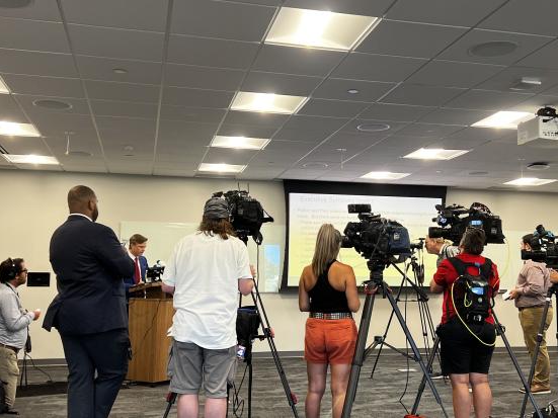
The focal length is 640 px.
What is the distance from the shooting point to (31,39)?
4335 millimetres

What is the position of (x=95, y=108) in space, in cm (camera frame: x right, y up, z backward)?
(-169, 93, -607)

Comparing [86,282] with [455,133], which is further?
[455,133]

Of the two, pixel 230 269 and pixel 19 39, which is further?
pixel 19 39

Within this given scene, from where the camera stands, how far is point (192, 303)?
10.7 feet

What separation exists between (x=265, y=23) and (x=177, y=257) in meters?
1.60

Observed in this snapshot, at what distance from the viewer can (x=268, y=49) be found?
4.42 meters

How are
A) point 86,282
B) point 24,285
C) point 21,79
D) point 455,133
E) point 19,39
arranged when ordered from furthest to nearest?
point 24,285
point 455,133
point 21,79
point 19,39
point 86,282

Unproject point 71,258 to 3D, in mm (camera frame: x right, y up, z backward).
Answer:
(-1041, -250, -3309)

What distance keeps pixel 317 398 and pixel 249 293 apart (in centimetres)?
83

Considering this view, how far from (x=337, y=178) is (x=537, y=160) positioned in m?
3.09

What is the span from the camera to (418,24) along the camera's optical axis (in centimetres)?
393

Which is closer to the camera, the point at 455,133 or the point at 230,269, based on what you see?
the point at 230,269

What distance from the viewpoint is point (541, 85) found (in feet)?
16.5

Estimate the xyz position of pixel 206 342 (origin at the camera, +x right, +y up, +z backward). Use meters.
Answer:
(-0.36, -0.67, -3.24)

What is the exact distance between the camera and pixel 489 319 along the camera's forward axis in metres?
3.77

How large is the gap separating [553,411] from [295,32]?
3.27m

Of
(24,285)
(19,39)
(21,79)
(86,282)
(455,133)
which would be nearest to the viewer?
(86,282)

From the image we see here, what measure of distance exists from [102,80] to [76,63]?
1.36 ft

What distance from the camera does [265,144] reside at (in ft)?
24.8

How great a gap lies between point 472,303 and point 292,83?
2422mm

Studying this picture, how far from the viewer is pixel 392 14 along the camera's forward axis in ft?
12.5

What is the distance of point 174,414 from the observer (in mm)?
5512
